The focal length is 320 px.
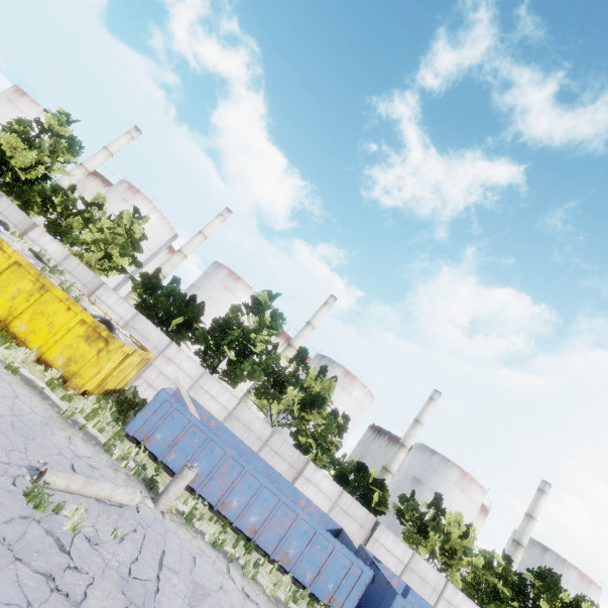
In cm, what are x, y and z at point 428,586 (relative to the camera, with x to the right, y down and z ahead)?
(772, 1769, 2008)

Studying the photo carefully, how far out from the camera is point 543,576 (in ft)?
91.8

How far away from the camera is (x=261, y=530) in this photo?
42.4ft

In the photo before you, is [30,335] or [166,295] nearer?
[30,335]

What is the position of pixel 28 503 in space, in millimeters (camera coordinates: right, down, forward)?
(-5655, 4105, 6526)

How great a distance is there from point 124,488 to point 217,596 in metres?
3.80

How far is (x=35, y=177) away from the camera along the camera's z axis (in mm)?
24404

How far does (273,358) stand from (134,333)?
9753 millimetres

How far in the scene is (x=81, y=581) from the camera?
5.84 m

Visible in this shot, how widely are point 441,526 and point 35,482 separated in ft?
95.5

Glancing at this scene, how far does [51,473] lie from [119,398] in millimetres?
9916

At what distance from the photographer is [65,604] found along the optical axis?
17.4ft

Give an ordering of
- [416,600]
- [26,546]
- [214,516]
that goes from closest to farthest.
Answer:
[26,546] < [214,516] < [416,600]

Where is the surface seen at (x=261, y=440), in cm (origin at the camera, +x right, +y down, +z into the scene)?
(-269, 859, 2018)

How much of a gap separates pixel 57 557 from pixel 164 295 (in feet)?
71.2

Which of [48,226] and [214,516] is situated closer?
[214,516]

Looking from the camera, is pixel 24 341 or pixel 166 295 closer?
pixel 24 341

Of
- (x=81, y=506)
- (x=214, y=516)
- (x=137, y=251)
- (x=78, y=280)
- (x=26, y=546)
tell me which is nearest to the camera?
(x=26, y=546)

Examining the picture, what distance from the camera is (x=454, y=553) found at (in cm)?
2214

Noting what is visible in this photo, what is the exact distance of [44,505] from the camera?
21.4 ft

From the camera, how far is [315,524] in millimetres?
13362

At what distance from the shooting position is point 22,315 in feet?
42.4

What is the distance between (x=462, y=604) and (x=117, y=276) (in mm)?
58041
